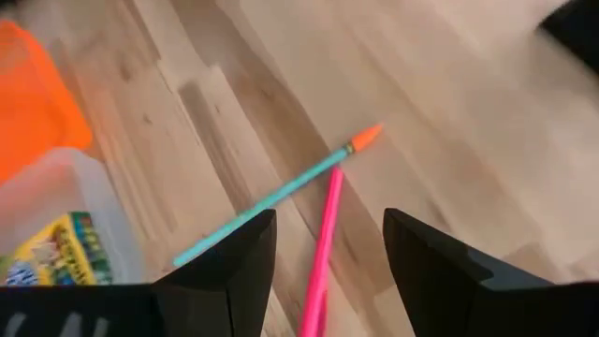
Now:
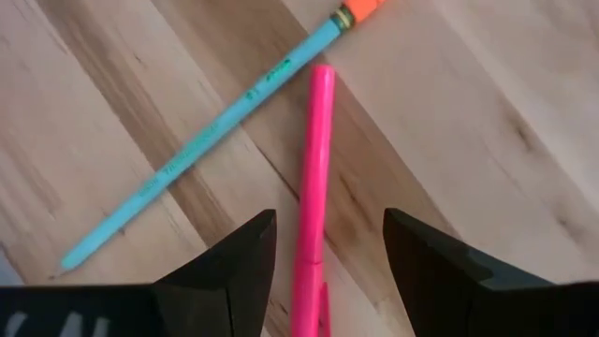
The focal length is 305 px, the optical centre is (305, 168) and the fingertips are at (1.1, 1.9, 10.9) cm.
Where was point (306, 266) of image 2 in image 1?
[315, 280]
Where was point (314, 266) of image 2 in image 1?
[320, 278]
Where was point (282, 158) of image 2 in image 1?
[310, 216]
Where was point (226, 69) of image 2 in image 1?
[286, 164]
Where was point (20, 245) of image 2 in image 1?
[148, 248]
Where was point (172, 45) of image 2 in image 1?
[258, 147]
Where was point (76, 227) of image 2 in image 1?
[185, 242]
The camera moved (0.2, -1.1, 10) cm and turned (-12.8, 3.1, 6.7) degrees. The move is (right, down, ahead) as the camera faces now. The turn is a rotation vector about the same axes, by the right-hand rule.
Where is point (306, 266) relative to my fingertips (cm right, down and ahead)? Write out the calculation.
Same point in image 1: (315, 280)
Lens distortion: small
With the camera's turn undone = (315, 280) rotated by (12.8, -3.1, -6.7) degrees = (307, 207)
Shift in y = 207 - 266 = -59 px
Pixels from centre = 207 - 168 = 39 px
Depth = (focal length * move down - pixels from centre * move ahead) / shift = (305 * (-1.1) - 39 * 10) / (-59) = (-335.5 - 390) / (-59) = -725.5 / (-59) = 12.3 cm
Right of the camera = (x - centre x) * depth / focal length = (306 - 305) * 12.3 / 305 = 0.0 cm
Down from the camera = (y - centre y) * depth / focal length = (266 - 168) * 12.3 / 305 = 4.0 cm
Offset = (right, down, depth) - fingertips = (0.0, 4.0, 12.3) - (1.1, 1.9, 10.9) = (-1.1, 2.1, 1.4) cm
Between the fingers? no
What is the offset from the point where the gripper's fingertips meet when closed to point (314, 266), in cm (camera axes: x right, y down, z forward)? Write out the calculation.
Same point in image 1: (320, 278)
Lens distortion: small
With the camera's turn undone = (320, 278) rotated by (12.8, -3.1, -6.7) degrees = (311, 204)
Shift in y = 204 - 266 = -62 px
Pixels from centre = 204 - 168 = 36 px
Depth = (focal length * move down - pixels from centre * move ahead) / shift = (305 * (-1.1) - 36 * 10) / (-62) = (-335.5 - 360) / (-62) = -695.5 / (-62) = 11.2 cm
Right of the camera = (x - centre x) * depth / focal length = (314 - 305) * 11.2 / 305 = 0.3 cm
Down from the camera = (y - centre y) * depth / focal length = (266 - 168) * 11.2 / 305 = 3.6 cm
Offset = (right, down, depth) - fingertips = (0.3, 3.6, 11.2) - (1.1, 1.9, 10.9) = (-0.8, 1.7, 0.3) cm
Between the fingers? maybe
